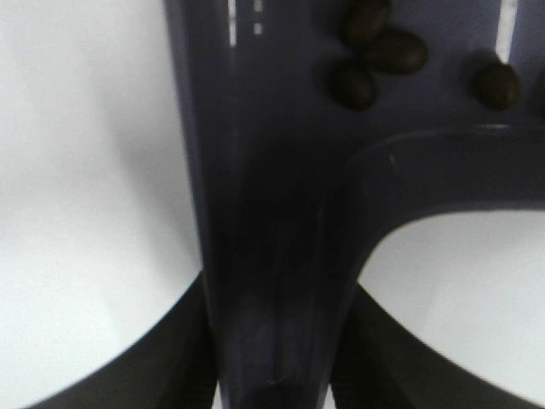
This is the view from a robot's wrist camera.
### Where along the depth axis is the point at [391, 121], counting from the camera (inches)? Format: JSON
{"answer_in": 4.6}

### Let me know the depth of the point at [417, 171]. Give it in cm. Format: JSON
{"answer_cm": 12.6}

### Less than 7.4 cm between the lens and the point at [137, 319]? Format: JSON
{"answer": false}

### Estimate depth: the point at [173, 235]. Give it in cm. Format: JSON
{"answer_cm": 13.0}

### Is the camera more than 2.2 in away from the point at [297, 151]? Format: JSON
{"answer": true}

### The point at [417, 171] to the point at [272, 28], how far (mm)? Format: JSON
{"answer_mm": 60}

